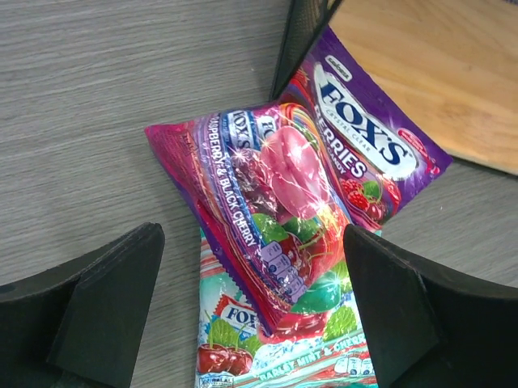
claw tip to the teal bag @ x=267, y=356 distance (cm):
9
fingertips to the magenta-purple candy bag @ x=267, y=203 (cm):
3
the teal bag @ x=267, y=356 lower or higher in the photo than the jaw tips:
lower
